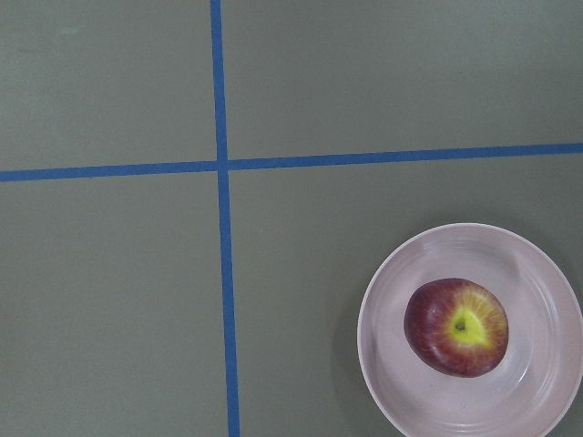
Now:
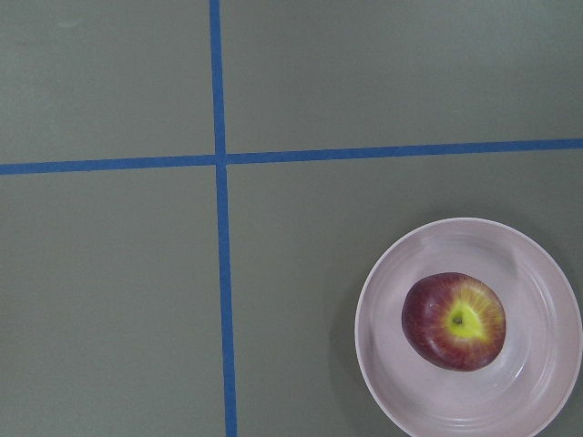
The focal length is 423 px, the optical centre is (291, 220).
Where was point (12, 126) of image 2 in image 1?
[14, 132]
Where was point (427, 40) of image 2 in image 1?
[428, 45]
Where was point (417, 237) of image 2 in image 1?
[419, 242]
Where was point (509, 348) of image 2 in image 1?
[512, 353]
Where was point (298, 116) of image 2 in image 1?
[299, 121]
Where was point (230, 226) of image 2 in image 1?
[233, 232]
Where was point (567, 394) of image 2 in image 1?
[570, 399]
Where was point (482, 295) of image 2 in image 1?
[484, 301]
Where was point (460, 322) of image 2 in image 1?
[463, 328]
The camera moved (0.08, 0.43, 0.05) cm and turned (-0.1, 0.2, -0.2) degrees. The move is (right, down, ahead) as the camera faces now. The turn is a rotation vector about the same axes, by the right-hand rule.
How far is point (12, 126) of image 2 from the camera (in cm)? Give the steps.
Same point in image 1: (14, 132)
Lens distortion: small
Without the rotation = (14, 132) rotated by (0.1, -0.2, 0.2) degrees = (12, 130)
Parallax in y = 130 − 126 = 4 px, too small to triangulate
Depth ≈ 40.0 cm
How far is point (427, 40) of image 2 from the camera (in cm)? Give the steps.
Same point in image 1: (428, 45)
Lens distortion: small
Without the rotation = (428, 45) rotated by (0.1, -0.2, 0.2) degrees = (427, 45)
Parallax in y = 45 − 40 = 5 px, too small to triangulate
Depth ≈ 42.0 cm
